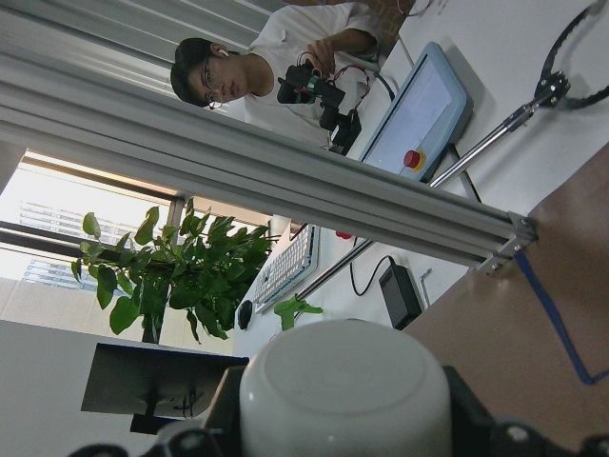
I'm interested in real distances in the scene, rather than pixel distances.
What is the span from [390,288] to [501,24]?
1.463 feet

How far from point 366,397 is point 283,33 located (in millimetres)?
1412

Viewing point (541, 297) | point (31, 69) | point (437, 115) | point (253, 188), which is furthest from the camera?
point (437, 115)

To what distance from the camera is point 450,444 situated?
122mm

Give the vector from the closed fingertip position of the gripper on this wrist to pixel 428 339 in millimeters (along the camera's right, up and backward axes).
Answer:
(138, -78, -382)

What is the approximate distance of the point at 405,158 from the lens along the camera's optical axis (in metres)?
0.74

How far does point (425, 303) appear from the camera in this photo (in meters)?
0.68

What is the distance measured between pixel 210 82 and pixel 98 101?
1.16 meters

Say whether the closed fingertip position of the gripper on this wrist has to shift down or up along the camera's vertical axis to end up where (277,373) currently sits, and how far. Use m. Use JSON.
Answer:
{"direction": "up", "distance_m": 0.019}

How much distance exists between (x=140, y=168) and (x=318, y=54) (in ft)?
2.97

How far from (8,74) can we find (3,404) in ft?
7.93

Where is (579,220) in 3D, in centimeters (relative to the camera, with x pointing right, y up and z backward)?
(24.4, 0.7, -39.4)

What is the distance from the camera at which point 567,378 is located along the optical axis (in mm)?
370

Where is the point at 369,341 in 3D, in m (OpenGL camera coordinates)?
(0.019, -0.034, -0.133)

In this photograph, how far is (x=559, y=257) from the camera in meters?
0.40

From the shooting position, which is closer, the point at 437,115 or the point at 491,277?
the point at 491,277

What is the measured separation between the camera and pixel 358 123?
1.08 m

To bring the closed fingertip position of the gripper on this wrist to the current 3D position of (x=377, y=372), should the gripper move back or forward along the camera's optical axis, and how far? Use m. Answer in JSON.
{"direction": "back", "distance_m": 0.042}

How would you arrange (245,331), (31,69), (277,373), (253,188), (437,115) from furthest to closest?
(245,331) > (437,115) > (253,188) > (31,69) > (277,373)

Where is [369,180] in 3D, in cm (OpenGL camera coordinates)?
(5.2, 4.0, -36.8)

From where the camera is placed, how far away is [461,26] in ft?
2.56

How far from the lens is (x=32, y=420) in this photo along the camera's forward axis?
2.12 meters

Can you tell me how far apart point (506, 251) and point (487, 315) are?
7.5 centimetres

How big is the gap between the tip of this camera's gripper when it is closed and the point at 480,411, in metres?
0.05

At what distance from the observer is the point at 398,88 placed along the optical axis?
94.0 centimetres

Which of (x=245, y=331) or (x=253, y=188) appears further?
(x=245, y=331)

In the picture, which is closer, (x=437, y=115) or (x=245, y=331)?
(x=437, y=115)
